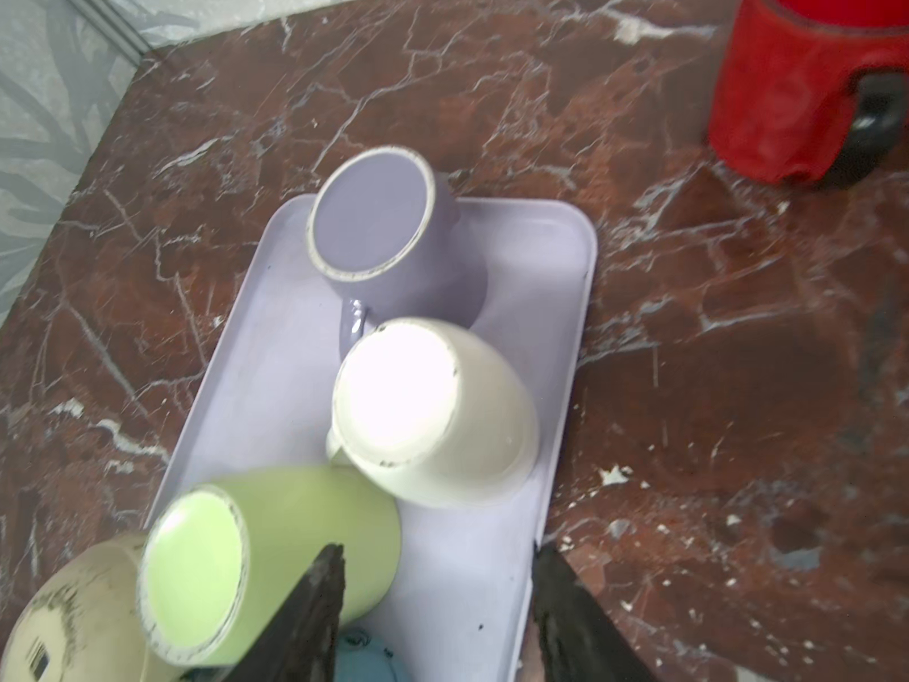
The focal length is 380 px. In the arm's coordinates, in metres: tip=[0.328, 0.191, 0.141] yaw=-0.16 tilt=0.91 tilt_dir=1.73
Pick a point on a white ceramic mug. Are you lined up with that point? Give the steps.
White ceramic mug: pixel (434, 422)
Where the gripper would land if lowered vertically: (517, 532)
Error right in the picture ≈ -0.007 m
Error up in the picture ≈ 0.037 m
Picture right, in the arm's axes = (cos(yaw), sin(yaw)) = (cos(-0.16), sin(-0.16)) = (0.987, -0.159)
Picture up, in the arm's axes = (-sin(yaw), cos(yaw)) = (0.159, 0.987)
Move = error right × picture right + error up × picture up = -0.007 × (0.987, -0.159) + 0.037 × (0.159, 0.987) = (-0.001, 0.038) m
Goal = tip + move = (0.328, 0.191) + (-0.001, 0.038) = (0.327, 0.229) m
Length of the move = √((-0.001)² + 0.038²) = 0.038 m
Lined up (within 0.02 m)? 0.038 ≥ 0.02, so no
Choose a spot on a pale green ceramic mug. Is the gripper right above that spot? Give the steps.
Pale green ceramic mug: pixel (237, 538)
Where the gripper would land if lowered vertically: (517, 532)
Error right in the picture ≈ -0.086 m
Error up in the picture ≈ 0.002 m
Picture right, in the arm's axes = (cos(yaw), sin(yaw)) = (cos(-0.16), sin(-0.16)) = (0.987, -0.159)
Picture up, in the arm's axes = (-sin(yaw), cos(yaw)) = (0.159, 0.987)
Move = error right × picture right + error up × picture up = -0.086 × (0.987, -0.159) + 0.002 × (0.159, 0.987) = (-0.085, 0.016) m
Goal = tip + move = (0.328, 0.191) + (-0.085, 0.016) = (0.243, 0.207) m
Length of the move = √((-0.085)² + 0.016²) = 0.086 m
Lined up (within 0.02 m)? 0.086 ≥ 0.02, so no
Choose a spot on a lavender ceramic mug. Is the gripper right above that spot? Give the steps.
Lavender ceramic mug: pixel (392, 247)
Where the gripper would land if lowered vertically: (517, 532)
Error right in the picture ≈ -0.033 m
Error up in the picture ≈ 0.119 m
Picture right, in the arm's axes = (cos(yaw), sin(yaw)) = (cos(-0.16), sin(-0.16)) = (0.987, -0.159)
Picture up, in the arm's axes = (-sin(yaw), cos(yaw)) = (0.159, 0.987)
Move = error right × picture right + error up × picture up = -0.033 × (0.987, -0.159) + 0.119 × (0.159, 0.987) = (-0.014, 0.123) m
Goal = tip + move = (0.328, 0.191) + (-0.014, 0.123) = (0.314, 0.314) m
Length of the move = √((-0.014)² + 0.123²) = 0.124 m
Lined up (within 0.02 m)? 0.124 ≥ 0.02, so no
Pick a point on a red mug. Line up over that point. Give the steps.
Red mug: pixel (832, 69)
Where the gripper would land if lowered vertically: (517, 532)
Error right in the picture ≈ 0.150 m
Error up in the picture ≈ 0.161 m
Picture right, in the arm's axes = (cos(yaw), sin(yaw)) = (cos(-0.16), sin(-0.16)) = (0.987, -0.159)
Picture up, in the arm's axes = (-sin(yaw), cos(yaw)) = (0.159, 0.987)
Move = error right × picture right + error up × picture up = 0.150 × (0.987, -0.159) + 0.161 × (0.159, 0.987) = (0.174, 0.135) m
Goal = tip + move = (0.328, 0.191) + (0.174, 0.135) = (0.502, 0.326) m
Length of the move = √(0.174² + 0.135²) = 0.220 m
Lined up before moving (within 0.02 m)? 0.220 ≥ 0.02, so no
